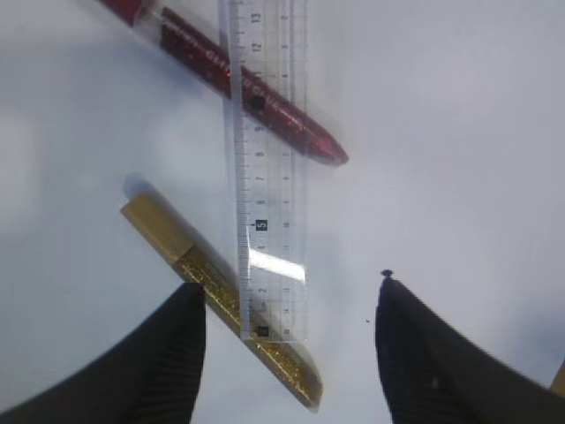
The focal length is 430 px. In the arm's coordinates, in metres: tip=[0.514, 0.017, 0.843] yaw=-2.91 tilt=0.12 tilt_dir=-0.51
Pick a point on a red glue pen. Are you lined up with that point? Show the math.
Red glue pen: at (202, 56)
Going straight down, the gripper lands at: (303, 221)
Error right in the picture ≈ -0.039 m
Error up in the picture ≈ 0.069 m
Picture right, in the arm's axes = (cos(yaw), sin(yaw)) = (cos(-2.91), sin(-2.91)) = (-0.973, -0.230)
Picture up, in the arm's axes = (-sin(yaw), cos(yaw)) = (0.230, -0.973)
Move = error right × picture right + error up × picture up = -0.039 × (-0.973, -0.230) + 0.069 × (0.230, -0.973) = (0.054, -0.058) m
New position = tip + move = (0.514, 0.017) + (0.054, -0.058) = (0.568, -0.041) m
Distance to move = √(0.054² + (-0.058)²) = 0.079 m
Lined up (within 0.02 m)? 0.079 ≥ 0.02, so no
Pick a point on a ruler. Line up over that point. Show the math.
Ruler: at (269, 168)
Going straight down, the gripper lands at: (303, 221)
Error right in the picture ≈ -0.015 m
Error up in the picture ≈ 0.024 m
Picture right, in the arm's axes = (cos(yaw), sin(yaw)) = (cos(-2.91), sin(-2.91)) = (-0.973, -0.230)
Picture up, in the arm's axes = (-sin(yaw), cos(yaw)) = (0.230, -0.973)
Move = error right × picture right + error up × picture up = -0.015 × (-0.973, -0.230) + 0.024 × (0.230, -0.973) = (0.020, -0.020) m
New position = tip + move = (0.514, 0.017) + (0.020, -0.020) = (0.534, -0.003) m
Distance to move = √(0.020² + (-0.020)²) = 0.028 m
Lined up before the move (within 0.02 m)? 0.028 ≥ 0.02, so no
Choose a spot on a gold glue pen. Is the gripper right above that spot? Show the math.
Gold glue pen: at (221, 291)
Going straight down, the gripper lands at: (303, 221)
Error right in the picture ≈ -0.035 m
Error up in the picture ≈ -0.031 m
Picture right, in the arm's axes = (cos(yaw), sin(yaw)) = (cos(-2.91), sin(-2.91)) = (-0.973, -0.230)
Picture up, in the arm's axes = (-sin(yaw), cos(yaw)) = (0.230, -0.973)
Move = error right × picture right + error up × picture up = -0.035 × (-0.973, -0.230) + (-0.031) × (0.230, -0.973) = (0.027, 0.038) m
New position = tip + move = (0.514, 0.017) + (0.027, 0.038) = (0.541, 0.055) m
Distance to move = √(0.027² + 0.038²) = 0.047 m
Lined up (within 0.02 m)? 0.047 ≥ 0.02, so no
